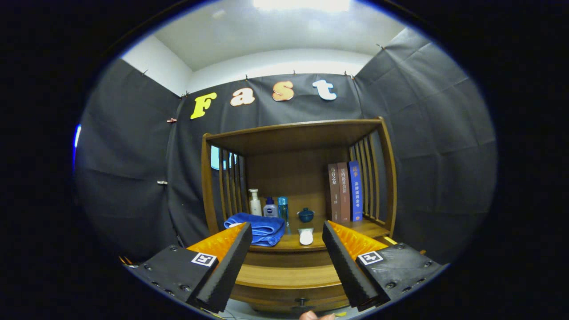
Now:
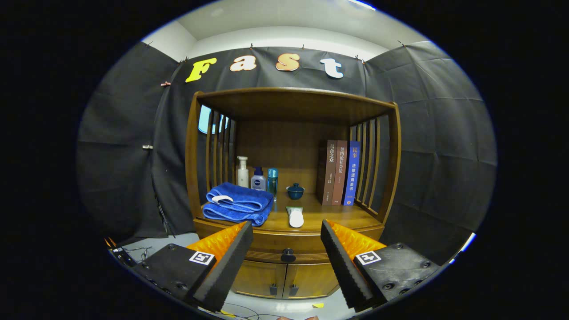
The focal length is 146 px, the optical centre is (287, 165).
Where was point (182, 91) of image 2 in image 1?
[189, 128]
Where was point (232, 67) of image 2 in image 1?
[232, 102]
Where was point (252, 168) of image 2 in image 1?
[263, 198]
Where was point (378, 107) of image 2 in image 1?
[367, 125]
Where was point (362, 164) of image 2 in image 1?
[365, 180]
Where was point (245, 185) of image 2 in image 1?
[258, 213]
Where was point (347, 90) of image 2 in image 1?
[343, 110]
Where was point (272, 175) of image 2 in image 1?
[282, 203]
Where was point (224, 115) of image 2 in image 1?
[232, 153]
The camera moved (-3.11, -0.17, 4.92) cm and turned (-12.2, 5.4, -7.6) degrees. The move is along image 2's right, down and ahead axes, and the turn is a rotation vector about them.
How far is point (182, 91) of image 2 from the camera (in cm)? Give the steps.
Match in image 1: (189, 128)
Lens distortion: too large to triangulate
Depth ≈ 87.6 cm
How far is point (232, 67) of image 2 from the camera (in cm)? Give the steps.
Match in image 1: (232, 102)
Lens distortion: too large to triangulate
Depth ≈ 90.5 cm
